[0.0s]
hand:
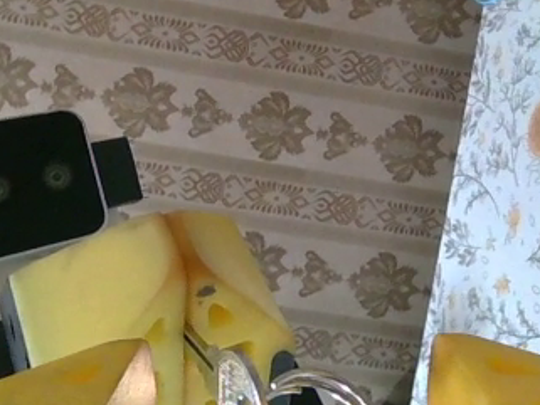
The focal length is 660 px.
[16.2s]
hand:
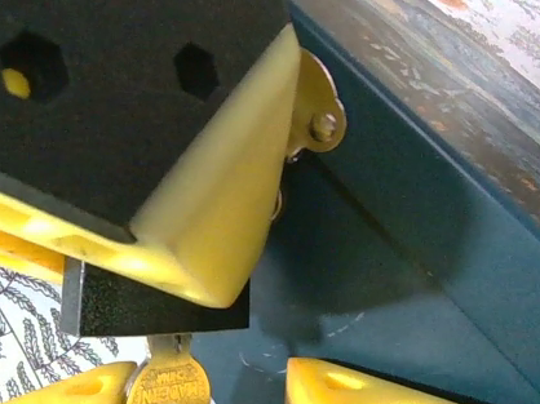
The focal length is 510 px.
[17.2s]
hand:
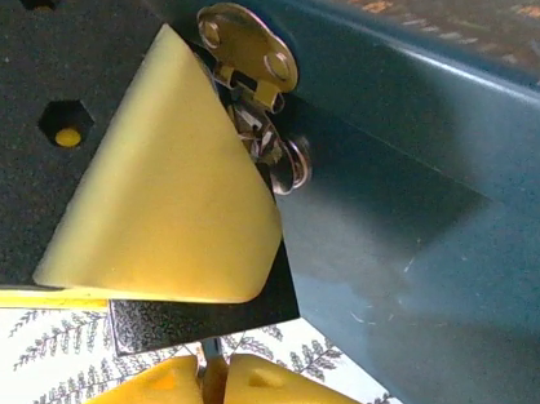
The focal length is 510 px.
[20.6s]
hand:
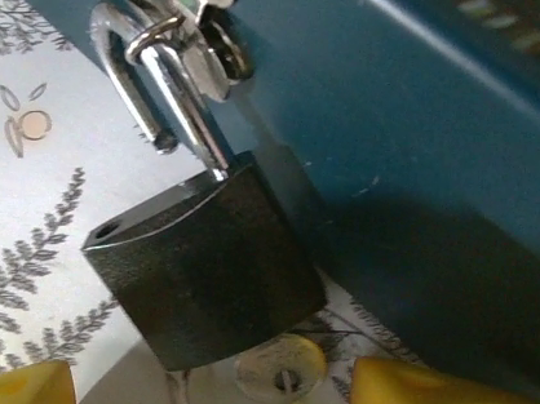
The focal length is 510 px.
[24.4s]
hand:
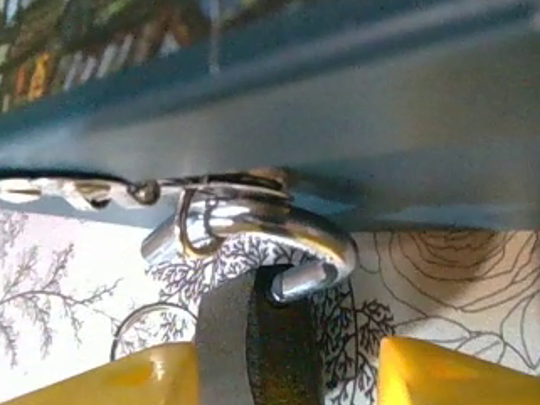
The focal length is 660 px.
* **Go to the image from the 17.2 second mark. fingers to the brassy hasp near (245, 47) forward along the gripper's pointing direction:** 0.01 m
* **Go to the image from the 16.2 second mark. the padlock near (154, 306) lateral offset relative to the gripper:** left by 0.01 m
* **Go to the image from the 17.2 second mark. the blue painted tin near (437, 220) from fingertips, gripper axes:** right by 0.03 m, up by 0.04 m, back by 0.00 m
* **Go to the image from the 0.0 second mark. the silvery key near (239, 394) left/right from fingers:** left by 0.01 m
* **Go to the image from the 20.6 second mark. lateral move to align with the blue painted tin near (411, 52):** right by 0.02 m
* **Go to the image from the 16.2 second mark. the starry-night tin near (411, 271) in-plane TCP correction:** right by 0.03 m, up by 0.03 m
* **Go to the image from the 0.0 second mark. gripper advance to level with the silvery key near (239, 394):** 0.02 m
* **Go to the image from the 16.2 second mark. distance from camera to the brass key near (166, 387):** 0.08 m
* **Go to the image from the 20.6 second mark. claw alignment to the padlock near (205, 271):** left by 0.00 m, up by 0.03 m
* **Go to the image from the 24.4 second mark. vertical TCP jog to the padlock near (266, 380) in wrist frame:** down by 0.01 m
